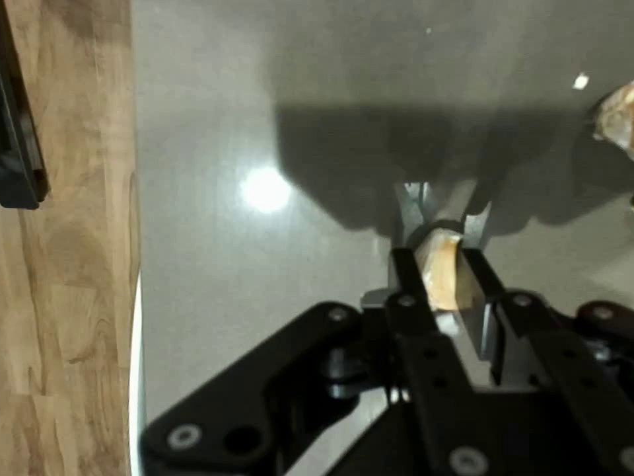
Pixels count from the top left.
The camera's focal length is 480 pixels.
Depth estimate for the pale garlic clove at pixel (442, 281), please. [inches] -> The pale garlic clove at pixel (442, 281) sits about 6.6 inches away.
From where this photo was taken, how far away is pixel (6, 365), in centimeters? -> The camera is 144.6 centimeters from pixel (6, 365).
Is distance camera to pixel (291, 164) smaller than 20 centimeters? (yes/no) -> Yes
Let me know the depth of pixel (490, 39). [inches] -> I'd estimate 5.7 inches.
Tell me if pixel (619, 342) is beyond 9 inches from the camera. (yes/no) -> No
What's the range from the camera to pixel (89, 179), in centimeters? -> About 118.5 centimeters.
